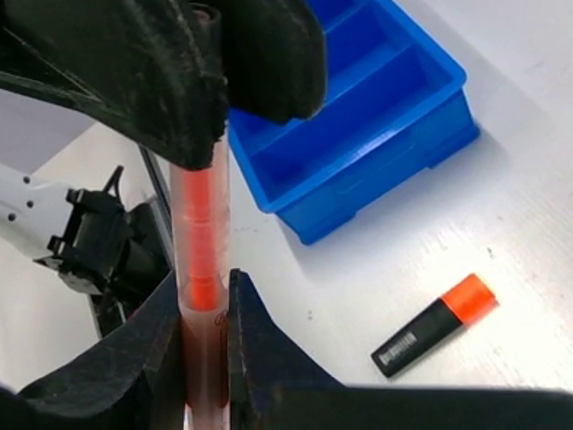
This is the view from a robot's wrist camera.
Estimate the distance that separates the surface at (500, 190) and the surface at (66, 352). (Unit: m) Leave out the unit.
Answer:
0.485
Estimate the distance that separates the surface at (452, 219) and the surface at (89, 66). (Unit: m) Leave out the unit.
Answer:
0.451
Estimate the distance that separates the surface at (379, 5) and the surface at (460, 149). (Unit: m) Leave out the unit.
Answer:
0.153
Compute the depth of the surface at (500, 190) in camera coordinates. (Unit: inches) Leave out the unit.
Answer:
19.5
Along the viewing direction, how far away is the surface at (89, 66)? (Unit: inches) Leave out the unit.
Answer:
3.4
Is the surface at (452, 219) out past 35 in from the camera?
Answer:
No
